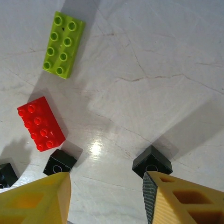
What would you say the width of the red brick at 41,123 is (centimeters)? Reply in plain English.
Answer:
The real width of the red brick at 41,123 is roughly 3.5 cm.
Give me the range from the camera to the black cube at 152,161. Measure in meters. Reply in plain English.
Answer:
The black cube at 152,161 appears at a camera distance of 0.198 m.
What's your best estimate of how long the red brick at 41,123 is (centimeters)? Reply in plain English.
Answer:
Physically, the red brick at 41,123 is about 6.2 cm in length.
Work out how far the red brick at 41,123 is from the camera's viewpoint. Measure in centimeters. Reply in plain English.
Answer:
Looking through the camera, the red brick at 41,123 is about 22.0 cm away.
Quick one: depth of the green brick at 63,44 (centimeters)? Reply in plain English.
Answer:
The camera sees the green brick at 63,44 at a depth of 19.6 cm.
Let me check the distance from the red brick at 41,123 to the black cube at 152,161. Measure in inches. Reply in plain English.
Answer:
The red brick at 41,123 and the black cube at 152,161 sit about 5.3 in from each other.
